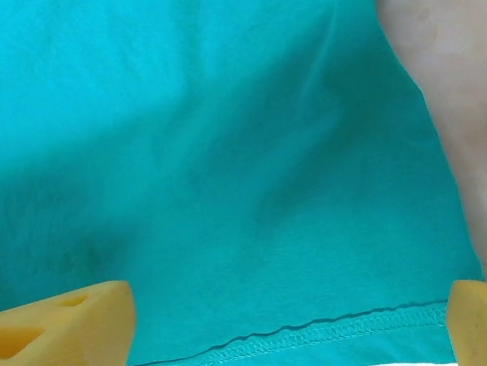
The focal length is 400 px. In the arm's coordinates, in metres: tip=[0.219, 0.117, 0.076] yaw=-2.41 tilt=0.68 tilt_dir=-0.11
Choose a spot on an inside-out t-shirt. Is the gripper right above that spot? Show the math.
Inside-out t-shirt: at (200, 127)
Going straight down, the gripper lands at: (373, 246)
Offset right in the image ≈ -0.083 m
Offset up in the image ≈ 0.050 m
Image right, in the arm's axes = (cos(yaw), sin(yaw)) = (cos(-2.41), sin(-2.41)) = (-0.744, -0.668)
Image up, in the arm's axes = (-sin(yaw), cos(yaw)) = (0.668, -0.744)
Move = offset right × image right + offset up × image up = -0.083 × (-0.744, -0.668) + 0.050 × (0.668, -0.744) = (0.095, 0.018) m
Target = tip + move = (0.219, 0.117) + (0.095, 0.018) = (0.314, 0.135) m
Distance to move = √(0.095² + 0.018²) = 0.097 m
Lined up (within 0.02 m)? 0.097 ≥ 0.02, so no
